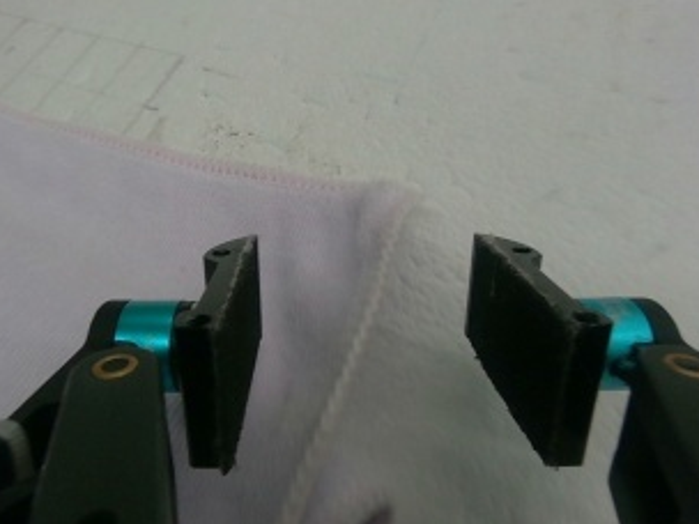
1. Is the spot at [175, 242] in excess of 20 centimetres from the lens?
no
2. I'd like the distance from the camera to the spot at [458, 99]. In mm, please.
147
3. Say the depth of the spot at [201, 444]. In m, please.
0.070
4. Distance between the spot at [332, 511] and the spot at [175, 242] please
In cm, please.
7.8
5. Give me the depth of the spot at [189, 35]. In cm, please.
17.2
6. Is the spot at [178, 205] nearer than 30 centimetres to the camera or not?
yes
